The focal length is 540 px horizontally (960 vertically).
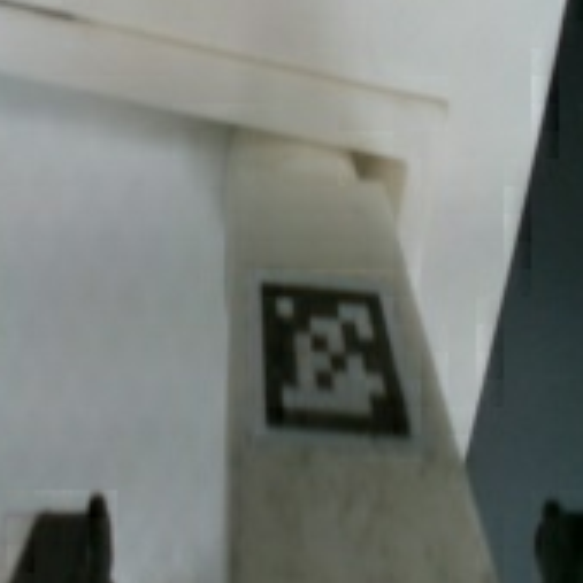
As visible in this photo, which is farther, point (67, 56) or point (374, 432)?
point (67, 56)

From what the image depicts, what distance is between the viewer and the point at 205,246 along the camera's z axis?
5.58 inches

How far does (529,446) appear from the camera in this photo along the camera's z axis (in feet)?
0.58

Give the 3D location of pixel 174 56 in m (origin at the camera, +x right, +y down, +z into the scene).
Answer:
(-0.022, -0.024, 0.100)

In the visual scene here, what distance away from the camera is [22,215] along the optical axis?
0.441ft

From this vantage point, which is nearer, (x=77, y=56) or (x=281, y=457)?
(x=281, y=457)

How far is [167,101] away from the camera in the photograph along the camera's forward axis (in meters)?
0.10

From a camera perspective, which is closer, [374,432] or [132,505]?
[374,432]

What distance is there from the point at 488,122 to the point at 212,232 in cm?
6.8

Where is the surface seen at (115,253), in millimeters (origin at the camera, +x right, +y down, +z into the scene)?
(-45, -6, 140)

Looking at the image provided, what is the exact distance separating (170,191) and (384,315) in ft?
0.22

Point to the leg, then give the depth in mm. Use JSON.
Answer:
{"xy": [339, 367], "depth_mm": 84}

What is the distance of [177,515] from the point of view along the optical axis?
0.555 feet

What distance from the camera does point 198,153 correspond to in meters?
0.13

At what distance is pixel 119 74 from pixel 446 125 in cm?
6.4

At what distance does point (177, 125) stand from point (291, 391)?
0.219 feet

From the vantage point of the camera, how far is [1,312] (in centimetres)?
14.2

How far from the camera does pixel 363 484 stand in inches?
2.89
